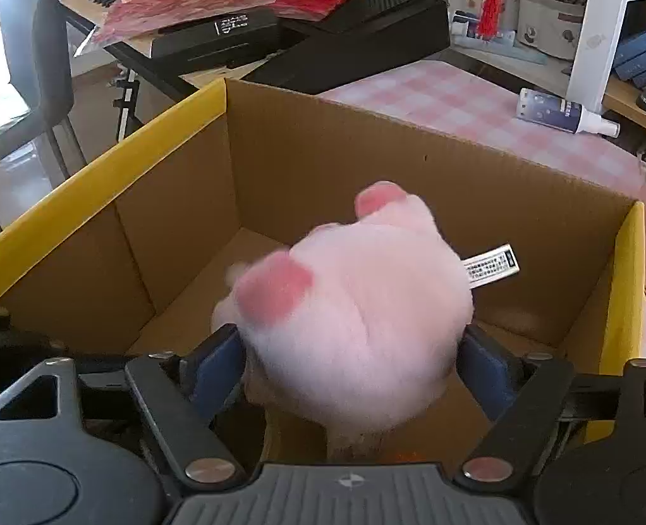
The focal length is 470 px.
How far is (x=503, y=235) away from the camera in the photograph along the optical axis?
0.23 metres

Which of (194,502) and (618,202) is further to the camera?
(618,202)

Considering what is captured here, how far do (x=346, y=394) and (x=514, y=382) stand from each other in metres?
0.04

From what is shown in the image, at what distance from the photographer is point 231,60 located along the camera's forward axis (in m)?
0.51

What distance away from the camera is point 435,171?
0.742ft

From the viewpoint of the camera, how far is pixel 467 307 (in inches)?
5.07

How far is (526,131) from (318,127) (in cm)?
29.1

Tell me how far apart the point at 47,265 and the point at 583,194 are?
0.25 meters

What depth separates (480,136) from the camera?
43.0 centimetres

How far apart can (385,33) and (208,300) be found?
0.41 meters

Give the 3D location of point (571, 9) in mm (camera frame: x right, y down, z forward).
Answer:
(347, -349, 523)

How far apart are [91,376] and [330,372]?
2.20 inches

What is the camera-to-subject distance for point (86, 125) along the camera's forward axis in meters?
1.84

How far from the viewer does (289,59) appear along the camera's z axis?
1.623 ft

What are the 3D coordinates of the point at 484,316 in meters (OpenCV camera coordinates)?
(0.096, 0.034, 0.271)

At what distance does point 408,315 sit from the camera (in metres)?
0.12

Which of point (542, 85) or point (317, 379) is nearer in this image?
point (317, 379)

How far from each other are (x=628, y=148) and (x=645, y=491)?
503mm

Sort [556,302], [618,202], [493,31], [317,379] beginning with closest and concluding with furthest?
1. [317,379]
2. [618,202]
3. [556,302]
4. [493,31]

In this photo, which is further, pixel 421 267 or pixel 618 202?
pixel 618 202

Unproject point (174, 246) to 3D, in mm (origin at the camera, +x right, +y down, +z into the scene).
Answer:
(-89, -9, 273)

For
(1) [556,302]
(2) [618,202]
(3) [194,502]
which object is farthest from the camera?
(1) [556,302]

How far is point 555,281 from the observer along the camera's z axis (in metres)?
0.23
